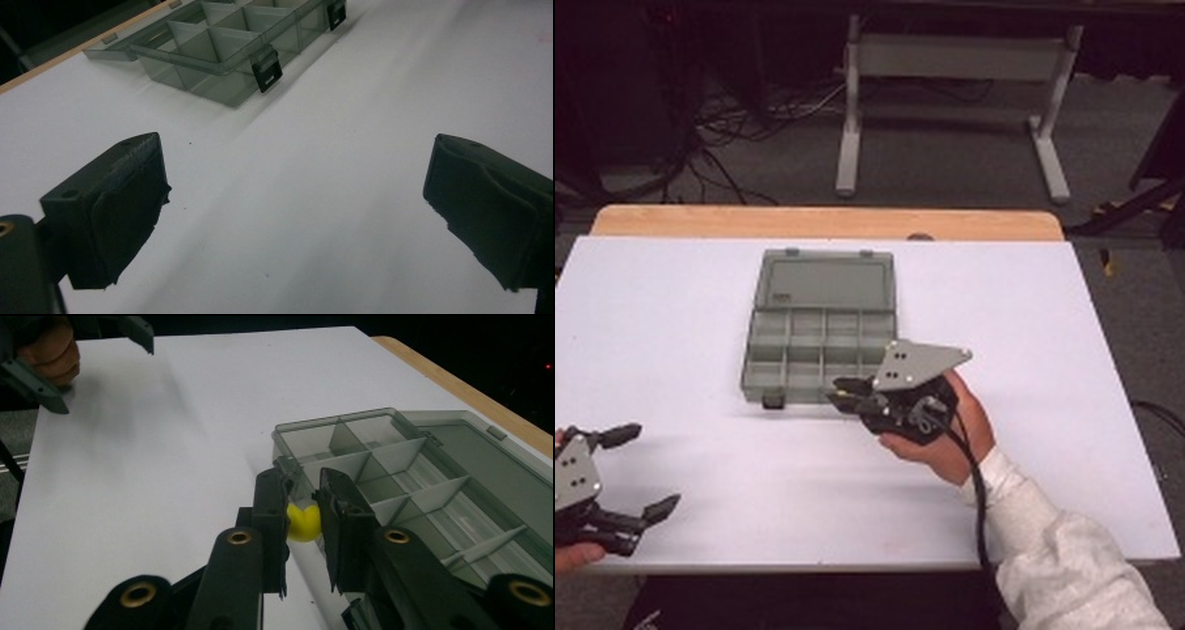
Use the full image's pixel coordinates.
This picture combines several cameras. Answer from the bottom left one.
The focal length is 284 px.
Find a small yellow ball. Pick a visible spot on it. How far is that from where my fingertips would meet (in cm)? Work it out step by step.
Where the fingertips would meet: pixel (298, 495), depth ≈ 11.2 cm
Small yellow ball: pixel (303, 523), depth ≈ 9.5 cm
Forward = object depth − fingertip depth = 9.5 − 11.2 = -1.7 cm
Right of the fingertips ≈ 0.0 cm
Down from the fingertips ≈ 0.8 cm
Total distance = √(forward² + right² + down²) = √((-1.7)² + 0.0² + 0.8²) = 1.9 cm
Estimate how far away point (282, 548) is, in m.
0.08
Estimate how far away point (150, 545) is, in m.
0.20
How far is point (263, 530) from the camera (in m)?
0.08
